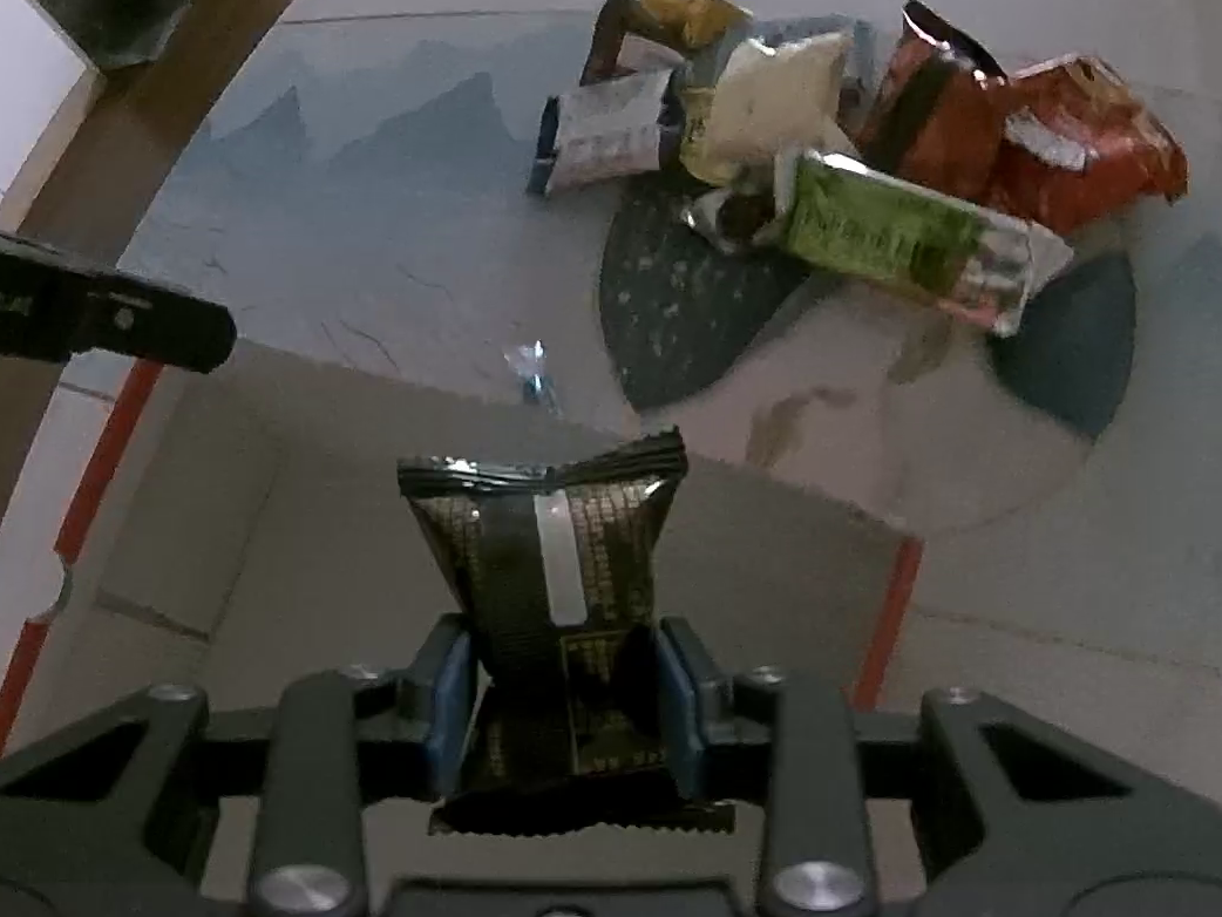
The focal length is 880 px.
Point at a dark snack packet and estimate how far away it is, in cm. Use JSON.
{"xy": [541, 554], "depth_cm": 12.7}
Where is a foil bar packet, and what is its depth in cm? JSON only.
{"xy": [958, 257], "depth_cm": 31.4}
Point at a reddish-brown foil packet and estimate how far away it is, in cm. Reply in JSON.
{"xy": [1083, 145], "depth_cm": 31.6}
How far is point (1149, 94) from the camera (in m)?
0.349
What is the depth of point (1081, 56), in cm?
33.2
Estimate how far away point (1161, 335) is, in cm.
30.7
